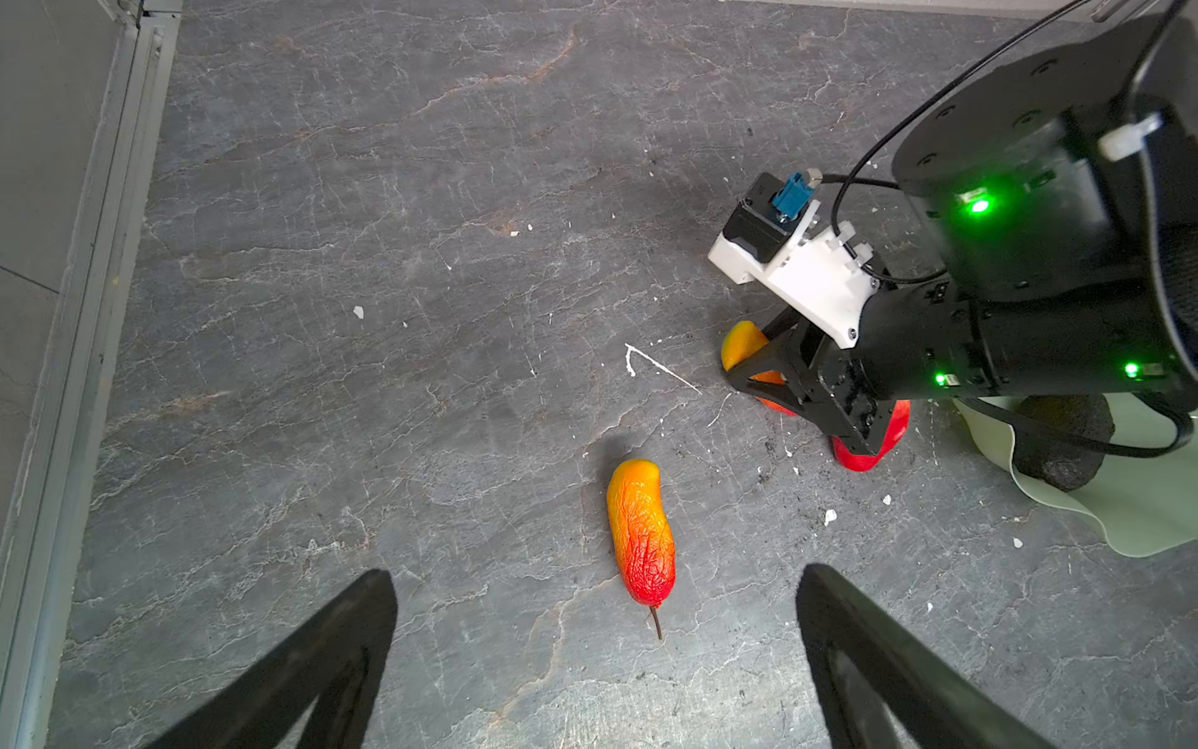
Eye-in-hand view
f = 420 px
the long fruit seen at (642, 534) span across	3.6 centimeters
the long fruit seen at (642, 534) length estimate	11.1 centimeters
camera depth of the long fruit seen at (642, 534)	25.5 centimeters
